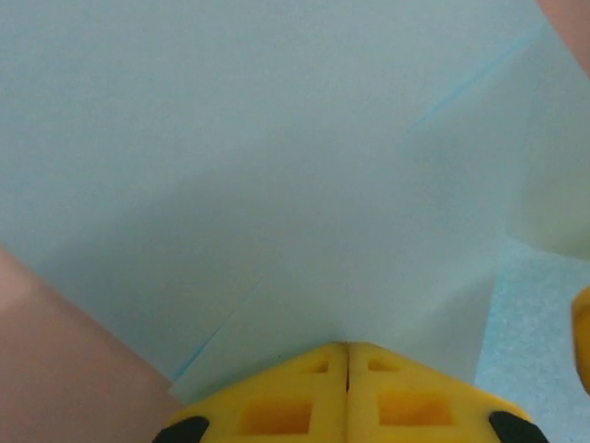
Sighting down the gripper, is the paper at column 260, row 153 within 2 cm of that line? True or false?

false

